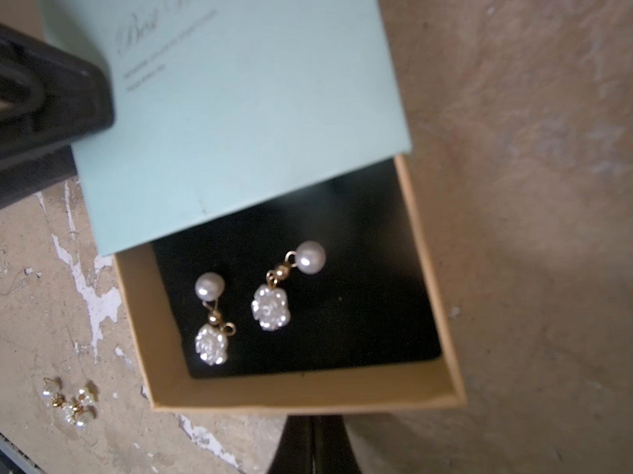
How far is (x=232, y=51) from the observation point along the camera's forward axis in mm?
62

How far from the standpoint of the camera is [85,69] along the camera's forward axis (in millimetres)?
71

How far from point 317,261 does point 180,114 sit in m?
0.05

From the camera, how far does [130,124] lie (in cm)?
7.3

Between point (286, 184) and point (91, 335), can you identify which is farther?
point (91, 335)

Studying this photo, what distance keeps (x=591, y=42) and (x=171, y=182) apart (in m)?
0.11

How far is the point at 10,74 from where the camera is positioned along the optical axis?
6.3 cm

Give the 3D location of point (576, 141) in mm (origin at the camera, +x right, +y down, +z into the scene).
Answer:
(65, -22, 68)

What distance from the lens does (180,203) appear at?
0.233 ft

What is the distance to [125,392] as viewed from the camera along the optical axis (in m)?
0.14

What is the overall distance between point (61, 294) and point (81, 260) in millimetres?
29

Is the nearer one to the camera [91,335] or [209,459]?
[209,459]

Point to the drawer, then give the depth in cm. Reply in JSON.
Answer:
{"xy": [302, 396], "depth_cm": 7.7}

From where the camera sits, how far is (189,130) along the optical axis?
0.07m

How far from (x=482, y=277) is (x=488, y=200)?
0.02 meters

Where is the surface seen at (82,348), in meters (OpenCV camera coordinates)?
(-0.133, 0.059, 0.148)

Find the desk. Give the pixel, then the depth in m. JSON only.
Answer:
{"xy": [549, 205], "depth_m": 0.071}

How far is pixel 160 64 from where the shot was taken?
0.07 meters

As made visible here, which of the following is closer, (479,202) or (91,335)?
(479,202)
